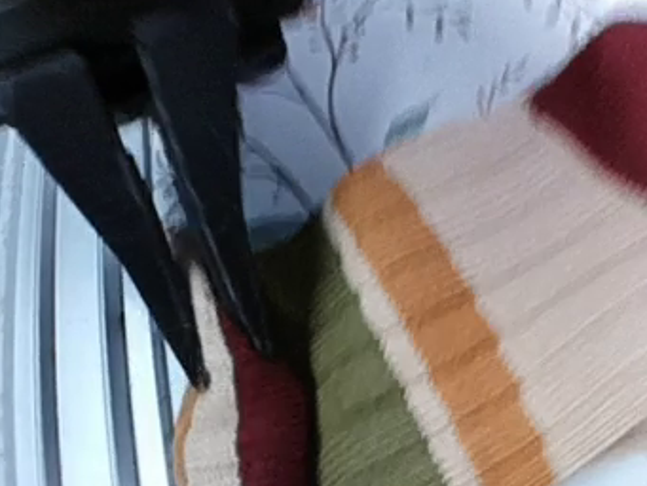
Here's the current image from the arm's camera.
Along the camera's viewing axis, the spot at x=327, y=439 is 5.3 inches out.
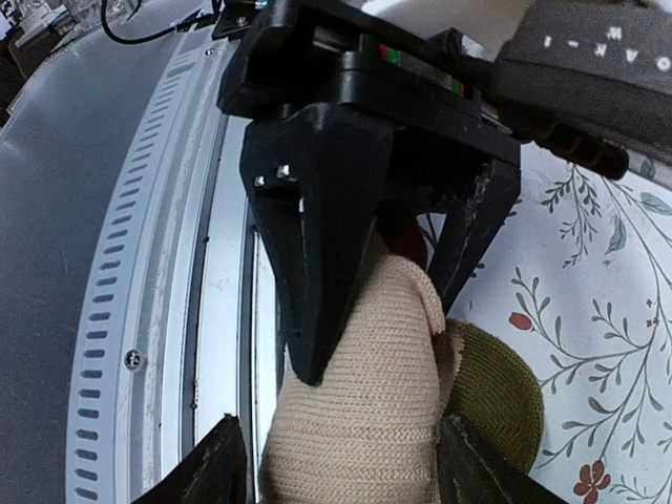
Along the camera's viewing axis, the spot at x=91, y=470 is 5.0 inches out.
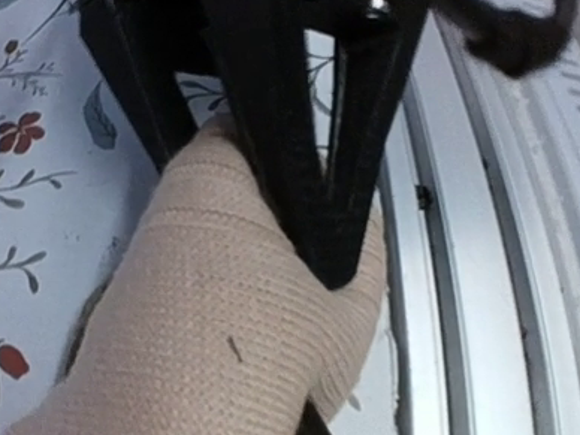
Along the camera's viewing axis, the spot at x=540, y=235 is 6.5 inches out.
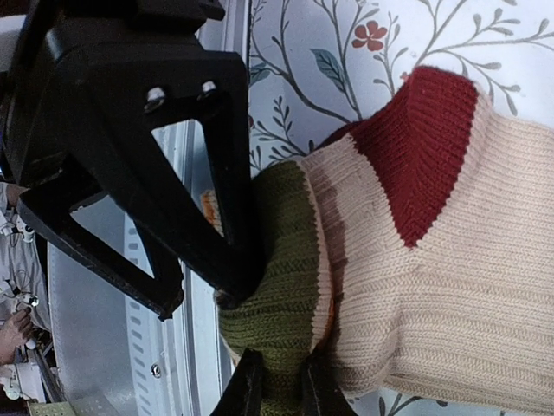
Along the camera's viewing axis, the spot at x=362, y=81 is 4.1 inches out.
